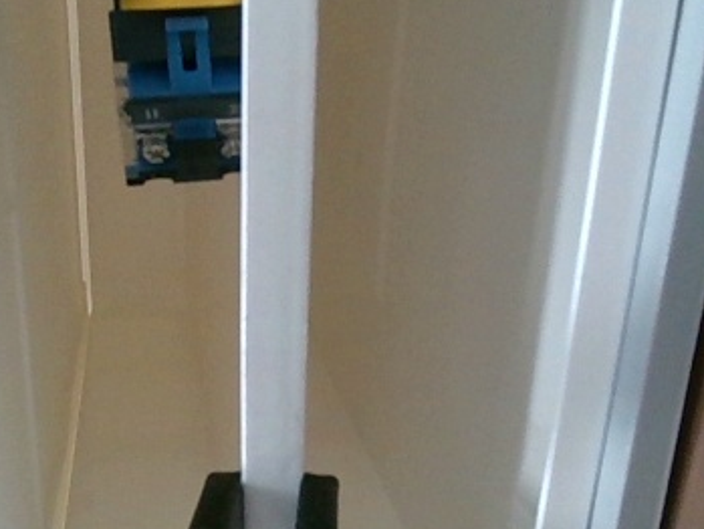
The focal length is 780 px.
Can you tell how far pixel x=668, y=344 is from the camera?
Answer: About 161 millimeters
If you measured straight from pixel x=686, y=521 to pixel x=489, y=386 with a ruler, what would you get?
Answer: About 58 millimeters
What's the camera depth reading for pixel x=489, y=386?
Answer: About 211 millimeters
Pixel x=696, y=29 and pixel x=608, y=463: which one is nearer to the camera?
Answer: Pixel x=696, y=29
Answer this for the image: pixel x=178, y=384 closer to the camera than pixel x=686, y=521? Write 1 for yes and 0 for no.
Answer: 0
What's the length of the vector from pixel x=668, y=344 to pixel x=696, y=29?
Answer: About 62 millimeters
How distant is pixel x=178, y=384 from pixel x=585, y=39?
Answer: About 291 millimeters
